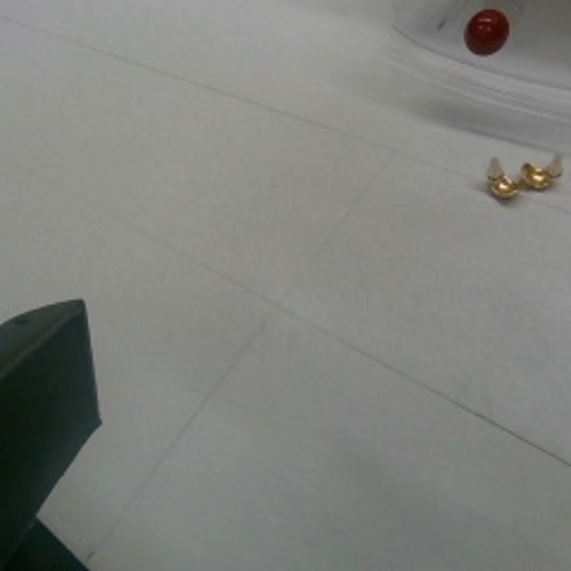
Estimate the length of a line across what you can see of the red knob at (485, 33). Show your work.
True size: about 1.6 cm
Endpoints: (465, 33), (507, 33)
Size in the image = 507 - 465 = 42 px
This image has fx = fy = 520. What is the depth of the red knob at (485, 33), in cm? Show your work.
Depth = focal length * true size / size in the image = 520 * 1.6 / 42 = 19.8 cm
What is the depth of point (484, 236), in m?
0.204
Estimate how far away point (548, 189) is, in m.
0.211
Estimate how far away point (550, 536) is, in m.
0.149
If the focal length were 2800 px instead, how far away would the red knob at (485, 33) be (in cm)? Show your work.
Depth = focal length * true size / size in the image = 2800 * 1.6 / 42 = 106.7 cm
